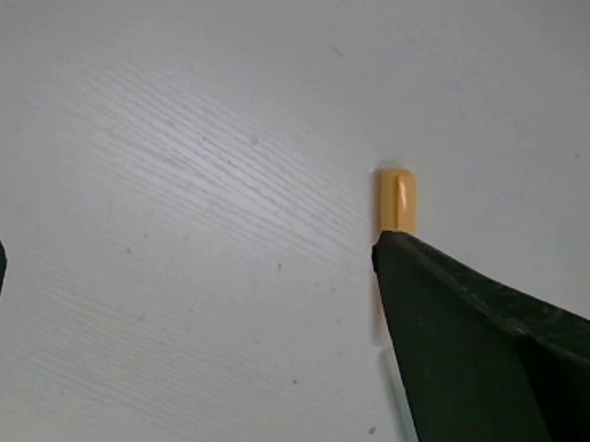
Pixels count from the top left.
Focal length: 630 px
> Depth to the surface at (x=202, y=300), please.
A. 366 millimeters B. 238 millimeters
A. 366 millimeters
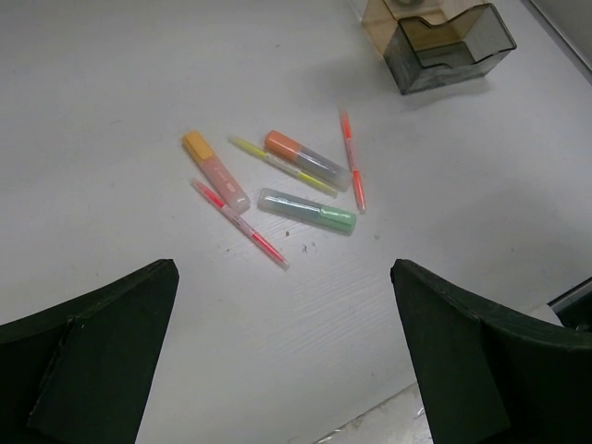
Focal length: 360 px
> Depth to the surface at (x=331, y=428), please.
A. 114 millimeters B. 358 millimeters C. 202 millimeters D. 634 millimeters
B. 358 millimeters
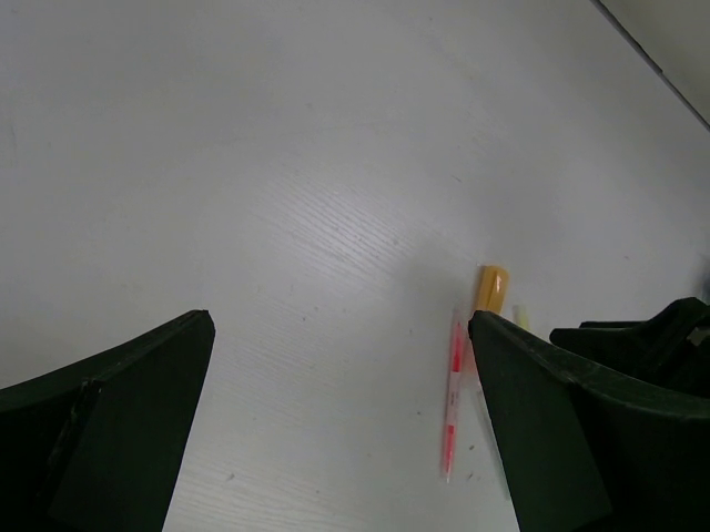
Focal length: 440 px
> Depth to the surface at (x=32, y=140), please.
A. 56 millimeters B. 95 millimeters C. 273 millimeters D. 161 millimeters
C. 273 millimeters
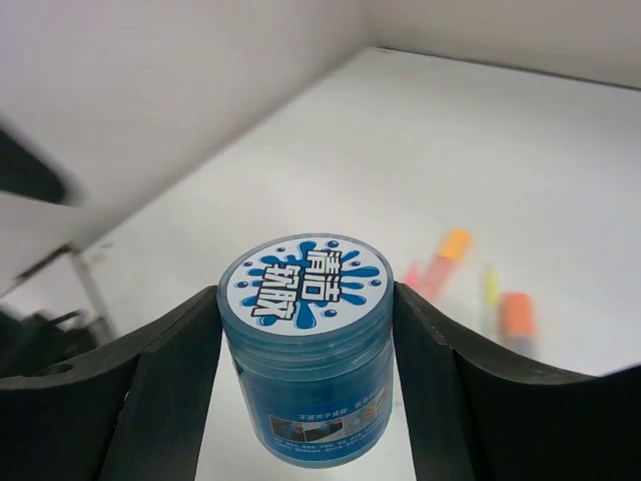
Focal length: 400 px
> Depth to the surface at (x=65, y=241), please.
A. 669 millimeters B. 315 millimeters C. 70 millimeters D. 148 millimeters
A. 669 millimeters
